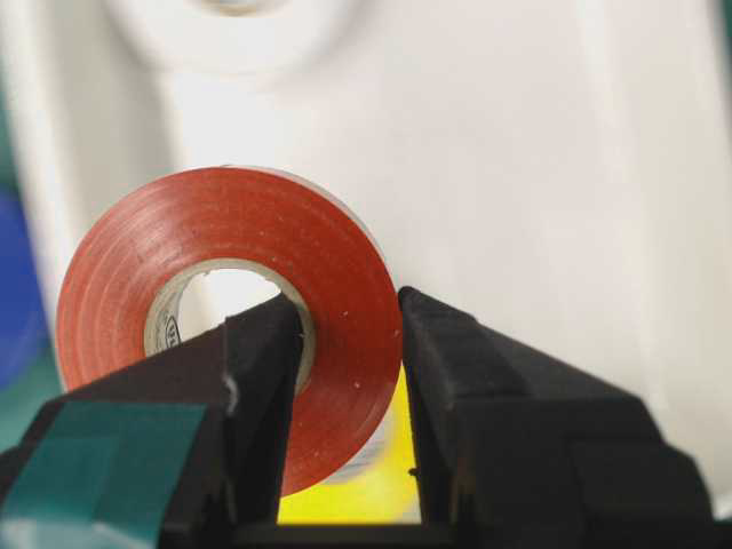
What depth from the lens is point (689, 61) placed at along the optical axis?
259 millimetres

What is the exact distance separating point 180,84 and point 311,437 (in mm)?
148

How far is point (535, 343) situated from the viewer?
27.9 cm

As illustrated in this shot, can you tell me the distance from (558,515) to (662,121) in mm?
228

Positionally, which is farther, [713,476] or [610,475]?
[713,476]

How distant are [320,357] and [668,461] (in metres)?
0.084

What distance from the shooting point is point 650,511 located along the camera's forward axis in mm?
78

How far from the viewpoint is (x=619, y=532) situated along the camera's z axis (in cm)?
7.8

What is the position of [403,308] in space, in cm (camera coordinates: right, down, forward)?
(0.8, 0.4, 13.9)

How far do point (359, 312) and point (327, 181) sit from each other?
121 millimetres

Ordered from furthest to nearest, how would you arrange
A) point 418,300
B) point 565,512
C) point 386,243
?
point 386,243 > point 418,300 > point 565,512

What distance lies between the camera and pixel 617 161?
0.286m

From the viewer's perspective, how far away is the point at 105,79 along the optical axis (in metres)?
0.238

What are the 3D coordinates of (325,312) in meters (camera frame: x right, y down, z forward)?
(-0.007, 0.006, 0.152)

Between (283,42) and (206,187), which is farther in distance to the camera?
(283,42)

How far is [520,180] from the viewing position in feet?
0.914

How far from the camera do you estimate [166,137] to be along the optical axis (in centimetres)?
25.1

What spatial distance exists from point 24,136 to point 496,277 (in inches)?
6.47

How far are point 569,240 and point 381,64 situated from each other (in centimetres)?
9.6

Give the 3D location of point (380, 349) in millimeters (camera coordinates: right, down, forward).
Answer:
(4, 13, 150)

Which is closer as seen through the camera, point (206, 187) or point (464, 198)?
point (206, 187)

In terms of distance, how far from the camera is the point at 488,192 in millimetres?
276

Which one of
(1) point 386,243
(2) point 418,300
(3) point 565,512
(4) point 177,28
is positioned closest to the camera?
(3) point 565,512
